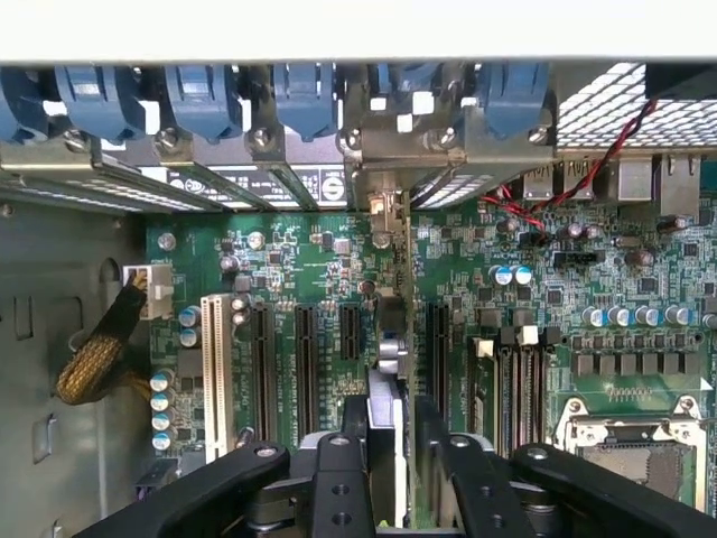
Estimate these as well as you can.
**Question:** The green motherboard at <627, 291> is how far from the camera?
**Answer:** 210 mm

**Question:** What's the camera's distance to point <714, 313>?
**Answer:** 212 mm

**Question:** How far is the blue slot clips at <203, 94> located from the silver bracket at <387, 157>?
**Answer:** 40 mm

**Question:** What margin of depth does point <101, 249> have over point <328, 186>?
**Answer:** 39 mm

**Question:** the depth at the blue slot clips at <203, 94>?
**Answer:** 82 mm

**Question:** Which is closer to the camera if you compare the silver bracket at <387, 157> and point <555, 393>?
**Answer:** The silver bracket at <387, 157>

